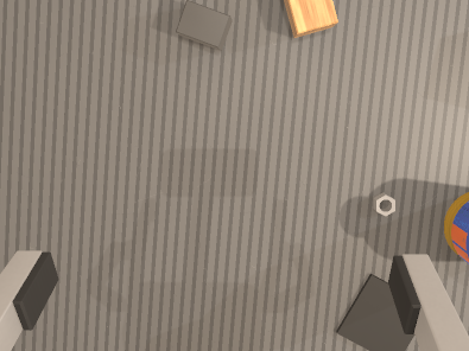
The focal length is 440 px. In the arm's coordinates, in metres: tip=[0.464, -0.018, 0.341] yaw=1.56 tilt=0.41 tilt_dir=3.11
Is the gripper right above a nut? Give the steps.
Nut: at (388, 208)
Spot straight below the gripper: (246, 144)
Gap right in the picture ≈ 0.121 m
Gap up in the picture ≈ -0.054 m
Picture right, in the arm's axes = (cos(yaw), sin(yaw)) = (cos(1.56), sin(1.56)) = (0.011, 1.000)
Picture up, in the arm's axes = (-sin(yaw), cos(yaw)) = (-1.000, 0.011)
Move = gap right · picture right + gap up · picture up = 0.121 · (0.011, 1.000) + (-0.054) · (-1.000, 0.011) = (0.055, 0.120) m
New position = tip + move = (0.464, -0.018) + (0.055, 0.120) = (0.519, 0.102) m
Distance to move = √(0.055² + 0.120²) = 0.132 m
Lined up (within 0.02 m)? 0.132 ≥ 0.02, so no
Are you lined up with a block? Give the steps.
Block: at (204, 25)
Spot straight below the gripper: (246, 144)
Gap right in the picture ≈ -0.031 m
Gap up in the picture ≈ 0.095 m
Picture right, in the arm's axes = (cos(yaw), sin(yaw)) = (cos(1.56), sin(1.56)) = (0.011, 1.000)
Picture up, in the arm's axes = (-sin(yaw), cos(yaw)) = (-1.000, 0.011)
Move = gap right · picture right + gap up · picture up = -0.031 · (0.011, 1.000) + 0.095 · (-1.000, 0.011) = (-0.095, -0.030) m
New position = tip + move = (0.464, -0.018) + (-0.095, -0.030) = (0.369, -0.048) m
Distance to move = √((-0.095)² + (-0.030)²) = 0.100 m
Lined up (within 0.02 m)? 0.100 ≥ 0.02, so no
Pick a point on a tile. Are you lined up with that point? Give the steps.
Tile: at (375, 321)
Spot straight below the gripper: (246, 144)
Gap right in the picture ≈ 0.113 m
Gap up in the picture ≈ -0.155 m
Picture right, in the arm's axes = (cos(yaw), sin(yaw)) = (cos(1.56), sin(1.56)) = (0.011, 1.000)
Picture up, in the arm's axes = (-sin(yaw), cos(yaw)) = (-1.000, 0.011)
Move = gap right · picture right + gap up · picture up = 0.113 · (0.011, 1.000) + (-0.155) · (-1.000, 0.011) = (0.156, 0.111) m
New position = tip + move = (0.464, -0.018) + (0.156, 0.111) = (0.620, 0.093) m
Distance to move = √(0.156² + 0.111²) = 0.191 m
Lined up (within 0.02 m)? 0.191 ≥ 0.02, so no
